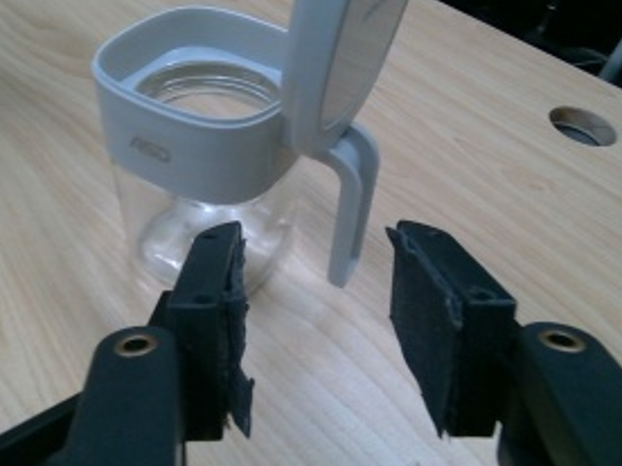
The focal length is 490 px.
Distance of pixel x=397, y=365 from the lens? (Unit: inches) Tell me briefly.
Close to 8.8 inches.
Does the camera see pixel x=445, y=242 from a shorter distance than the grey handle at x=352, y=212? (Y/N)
Y
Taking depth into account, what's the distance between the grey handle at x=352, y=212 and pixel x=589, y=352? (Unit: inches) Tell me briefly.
About 5.0 inches apart.
